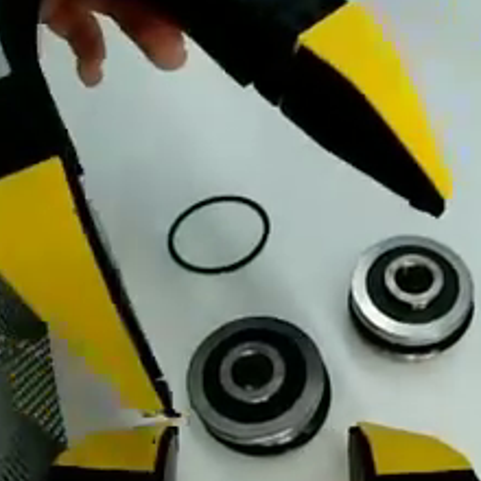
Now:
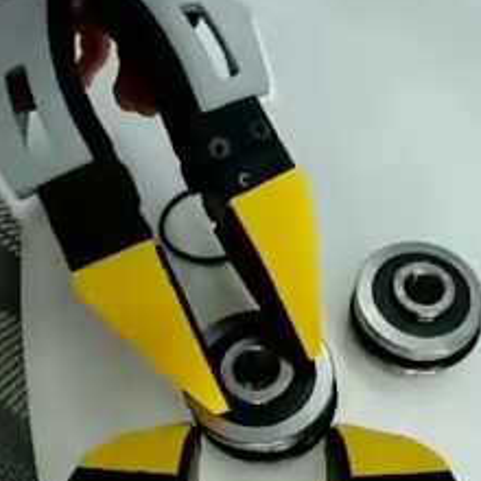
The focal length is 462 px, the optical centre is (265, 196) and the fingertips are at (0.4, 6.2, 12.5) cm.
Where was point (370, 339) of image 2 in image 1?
[368, 331]
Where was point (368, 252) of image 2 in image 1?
[360, 250]
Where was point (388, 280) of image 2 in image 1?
[380, 275]
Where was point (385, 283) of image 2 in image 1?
[378, 277]
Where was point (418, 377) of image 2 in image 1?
[415, 361]
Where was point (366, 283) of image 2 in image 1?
[360, 278]
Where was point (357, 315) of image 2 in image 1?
[354, 310]
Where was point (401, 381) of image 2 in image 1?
[399, 367]
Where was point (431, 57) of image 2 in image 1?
[416, 50]
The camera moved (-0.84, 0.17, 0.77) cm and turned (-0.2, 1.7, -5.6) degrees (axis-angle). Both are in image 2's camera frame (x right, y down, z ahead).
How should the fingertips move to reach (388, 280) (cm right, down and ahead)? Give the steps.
In image 1: (380, 275)
Lens distortion: small
Corrected for the turn = (380, 275) rotated by (0.2, -1.7, 5.6) degrees = (357, 283)
Parallax in x = 357 − 388 = -31 px
Pixels from centre = 357 − 265 = 92 px
Depth = (focal length × move right − pixels from centre × move ahead) / parallax = (462 × (-0.84) − 92 × 0.77) / (-31) = (-388.08 − 70.84) / (-31) = -458.92 / (-31) = 14.8 cm
Right of the camera ≈ 4.1 cm
Down from the camera ≈ 2.8 cm
From the fingertips = (right, down, depth) − fingertips = (4.1, 2.8, 14.8) − (0.4, 6.2, 12.5) = (3.7, -3.4, 2.3) cm
Would closing now pinch that exact spot? no
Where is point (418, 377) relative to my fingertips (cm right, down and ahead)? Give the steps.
In image 1: (415, 361)
Lens distortion: too large to triangulate
Depth ≈ 13.2 cm
Right of the camera ≈ 4.8 cm
Down from the camera ≈ 5.7 cm
From the fingertips = (right, down, depth) − fingertips = (4.8, 5.7, 13.2) − (0.4, 6.2, 12.5) = (4.4, -0.5, 0.7) cm
Would closing now pinch that exact spot? maybe
